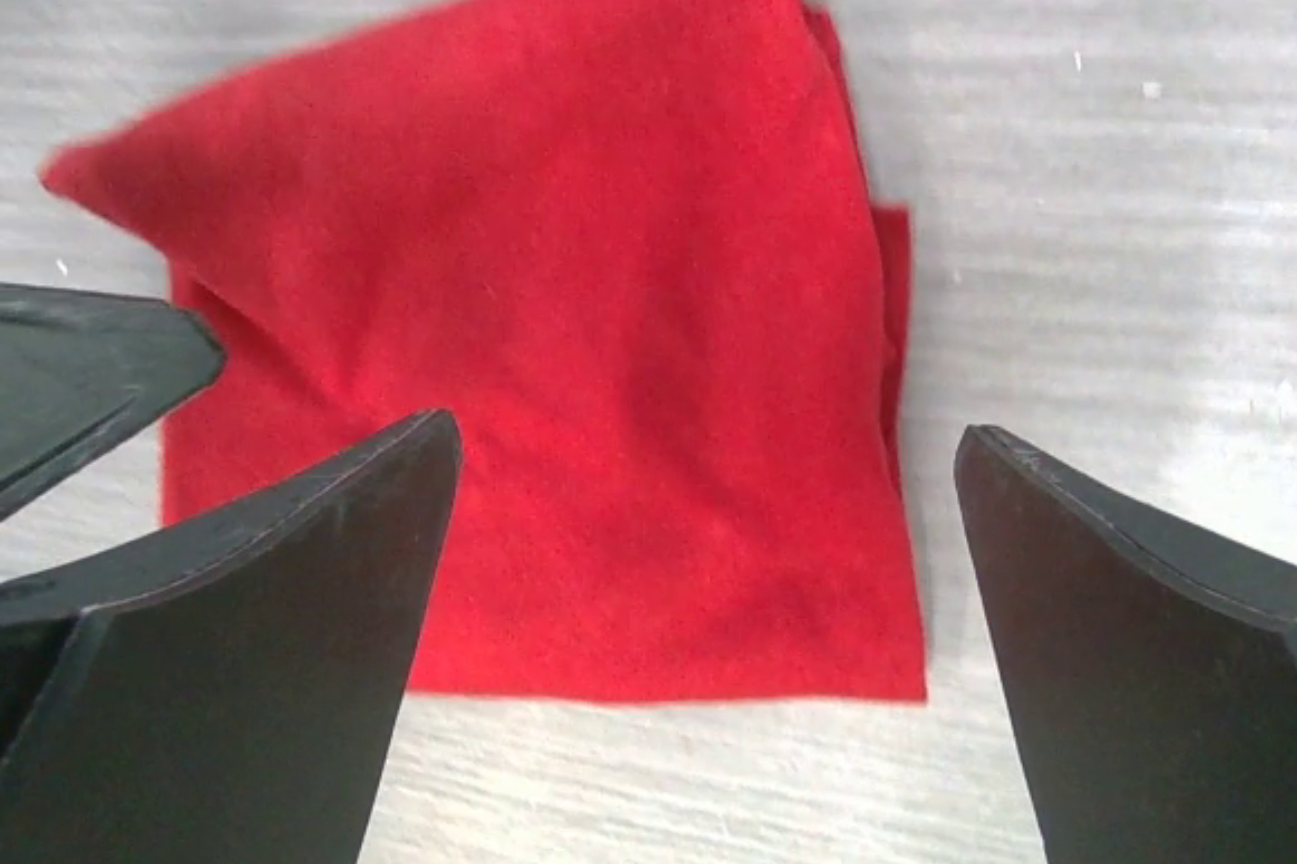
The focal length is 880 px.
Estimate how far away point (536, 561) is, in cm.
25.6
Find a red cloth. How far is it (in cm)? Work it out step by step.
Location: (552, 208)
Edge pixels: (406, 18), (657, 699)
Apparent size = sqrt((657 - 406)^2 + (699 - 18)^2) = 726 px
Actual size ≈ 21.7 cm
Depth = focal length * actual size / apparent size = 880 * 21.7 / 726 = 26.3 cm
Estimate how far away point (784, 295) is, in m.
0.23
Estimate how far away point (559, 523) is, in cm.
25.4
